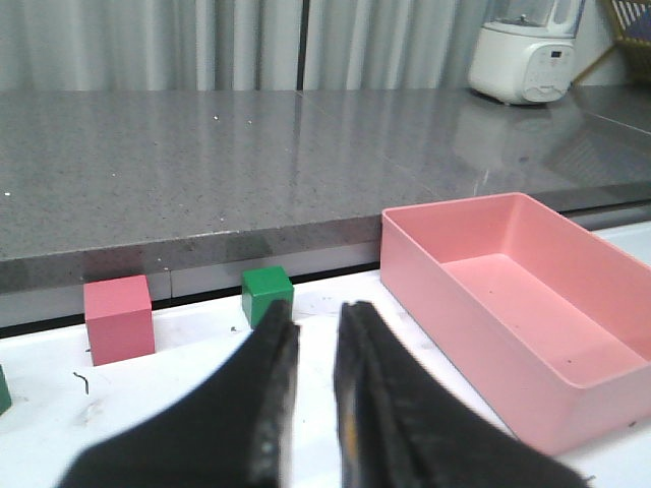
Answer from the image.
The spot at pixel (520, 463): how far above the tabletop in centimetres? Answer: 32.6 cm
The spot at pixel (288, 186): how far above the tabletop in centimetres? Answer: 9.2 cm
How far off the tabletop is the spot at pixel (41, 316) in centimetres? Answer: 1.5 cm
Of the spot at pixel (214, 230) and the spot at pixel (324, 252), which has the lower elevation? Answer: the spot at pixel (324, 252)
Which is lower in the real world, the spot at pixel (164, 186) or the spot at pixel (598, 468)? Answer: the spot at pixel (598, 468)
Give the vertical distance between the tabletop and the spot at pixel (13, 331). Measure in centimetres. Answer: 0.0 cm
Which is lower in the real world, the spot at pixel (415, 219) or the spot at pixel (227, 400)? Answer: the spot at pixel (415, 219)
